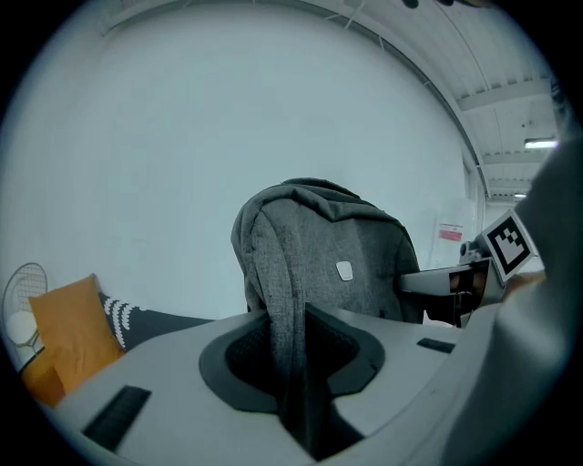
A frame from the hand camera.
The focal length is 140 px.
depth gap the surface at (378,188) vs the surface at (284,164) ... 0.121 metres
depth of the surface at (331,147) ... 0.486 metres
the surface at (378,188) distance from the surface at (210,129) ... 0.729 metres
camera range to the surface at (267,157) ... 0.430 metres
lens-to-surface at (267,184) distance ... 0.443 metres
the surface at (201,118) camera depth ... 0.345 metres
